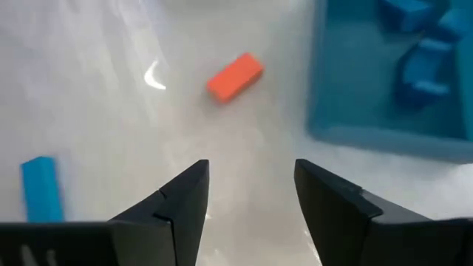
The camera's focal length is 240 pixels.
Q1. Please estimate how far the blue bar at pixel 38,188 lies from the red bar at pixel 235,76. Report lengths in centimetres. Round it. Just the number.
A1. 22

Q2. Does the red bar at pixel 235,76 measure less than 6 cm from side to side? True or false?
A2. true

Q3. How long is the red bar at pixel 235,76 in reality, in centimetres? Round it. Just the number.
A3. 6

